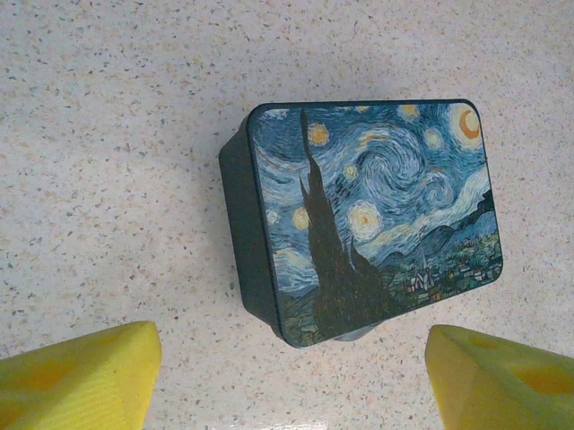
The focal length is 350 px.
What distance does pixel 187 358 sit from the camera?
0.741 ft

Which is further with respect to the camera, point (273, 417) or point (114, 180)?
point (273, 417)

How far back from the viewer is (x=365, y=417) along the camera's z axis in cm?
27.7

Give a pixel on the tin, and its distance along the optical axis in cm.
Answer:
[377,215], 20.0 cm

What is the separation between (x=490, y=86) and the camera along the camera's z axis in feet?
1.20

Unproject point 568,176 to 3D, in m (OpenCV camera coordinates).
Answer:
(0.335, -0.045, 0.411)

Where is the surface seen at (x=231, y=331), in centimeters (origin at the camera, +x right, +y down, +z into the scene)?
(-3.8, 8.0, 23.9)

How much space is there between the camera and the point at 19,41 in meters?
0.20

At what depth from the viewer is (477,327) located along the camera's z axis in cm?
33.4

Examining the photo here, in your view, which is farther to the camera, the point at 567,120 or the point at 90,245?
the point at 567,120

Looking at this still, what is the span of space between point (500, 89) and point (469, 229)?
0.23m

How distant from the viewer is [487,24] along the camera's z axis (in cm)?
37.0

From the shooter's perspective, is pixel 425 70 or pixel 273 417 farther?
pixel 425 70

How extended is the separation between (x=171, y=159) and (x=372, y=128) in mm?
129

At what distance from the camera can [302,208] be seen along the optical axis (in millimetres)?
181

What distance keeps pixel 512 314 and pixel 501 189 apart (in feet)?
0.43

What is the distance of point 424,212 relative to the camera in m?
0.21

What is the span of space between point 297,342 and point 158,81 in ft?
0.61
